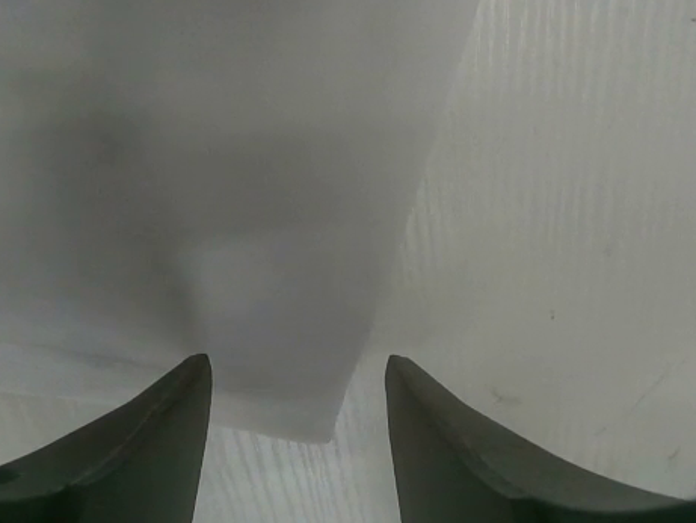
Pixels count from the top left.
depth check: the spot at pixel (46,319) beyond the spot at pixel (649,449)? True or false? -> false
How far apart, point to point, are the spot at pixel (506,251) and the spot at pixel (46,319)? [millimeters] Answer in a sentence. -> The spot at pixel (46,319) lies at a distance from the spot at pixel (506,251) of about 123 mm.
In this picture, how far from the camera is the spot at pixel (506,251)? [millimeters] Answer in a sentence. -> The depth of the spot at pixel (506,251) is 166 mm.
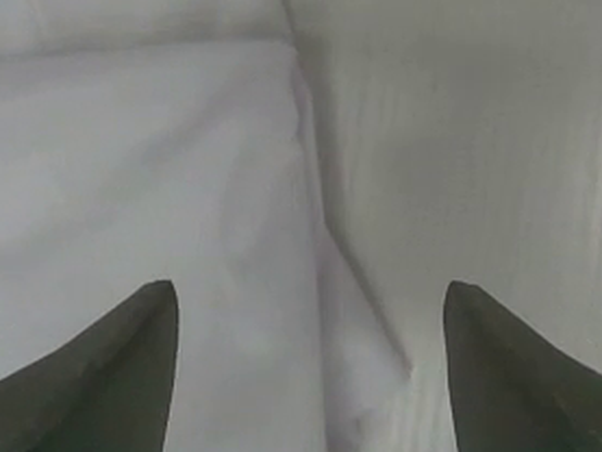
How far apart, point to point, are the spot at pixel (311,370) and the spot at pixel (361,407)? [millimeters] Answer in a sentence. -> The spot at pixel (361,407) lies at a distance from the spot at pixel (311,370) of about 22 mm.
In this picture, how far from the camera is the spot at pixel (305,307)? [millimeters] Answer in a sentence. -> The depth of the spot at pixel (305,307) is 296 mm.
